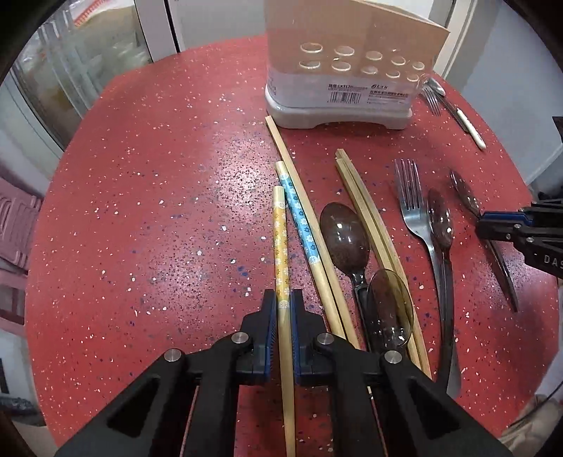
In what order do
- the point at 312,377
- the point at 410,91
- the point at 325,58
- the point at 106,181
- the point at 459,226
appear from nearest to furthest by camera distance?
the point at 312,377 < the point at 325,58 < the point at 410,91 < the point at 459,226 < the point at 106,181

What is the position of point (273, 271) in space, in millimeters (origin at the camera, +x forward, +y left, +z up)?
(164, 8, -24)

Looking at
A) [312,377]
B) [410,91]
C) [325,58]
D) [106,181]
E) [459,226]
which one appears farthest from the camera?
[106,181]

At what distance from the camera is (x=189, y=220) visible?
18.0cm

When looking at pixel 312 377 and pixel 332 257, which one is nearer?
pixel 312 377

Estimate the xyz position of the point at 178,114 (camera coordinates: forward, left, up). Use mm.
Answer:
(237, 146, 174)

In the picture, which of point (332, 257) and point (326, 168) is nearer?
point (332, 257)

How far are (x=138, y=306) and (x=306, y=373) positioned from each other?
162 mm

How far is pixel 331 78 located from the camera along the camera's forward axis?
0.429ft

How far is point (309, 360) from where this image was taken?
0.232 feet

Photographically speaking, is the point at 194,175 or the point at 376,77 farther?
the point at 194,175

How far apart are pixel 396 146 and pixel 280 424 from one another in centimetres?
29.3

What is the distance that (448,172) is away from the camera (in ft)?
0.65

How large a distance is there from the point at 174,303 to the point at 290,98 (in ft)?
0.64

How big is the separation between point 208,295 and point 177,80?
382 mm

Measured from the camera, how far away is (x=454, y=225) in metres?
0.17

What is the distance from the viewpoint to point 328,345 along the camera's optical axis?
74 millimetres

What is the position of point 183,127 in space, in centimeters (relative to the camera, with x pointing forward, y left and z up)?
(22.6, 12.6, 14.3)

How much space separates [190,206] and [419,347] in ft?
0.75

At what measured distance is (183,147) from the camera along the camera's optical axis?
0.21 meters

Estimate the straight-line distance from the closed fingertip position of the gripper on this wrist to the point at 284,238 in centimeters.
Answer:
4.5

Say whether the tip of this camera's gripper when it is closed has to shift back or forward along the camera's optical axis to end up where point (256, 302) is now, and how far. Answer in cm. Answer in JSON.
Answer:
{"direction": "forward", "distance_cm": 2.6}

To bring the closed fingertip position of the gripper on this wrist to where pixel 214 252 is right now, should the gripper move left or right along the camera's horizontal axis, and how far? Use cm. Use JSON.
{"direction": "left", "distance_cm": 5.6}

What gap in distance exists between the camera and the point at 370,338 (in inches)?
4.98

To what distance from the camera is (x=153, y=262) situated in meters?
0.17

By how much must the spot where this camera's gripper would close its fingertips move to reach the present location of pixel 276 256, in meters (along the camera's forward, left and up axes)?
(0.022, 0.005, 0.023)

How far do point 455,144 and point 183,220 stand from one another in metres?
0.36
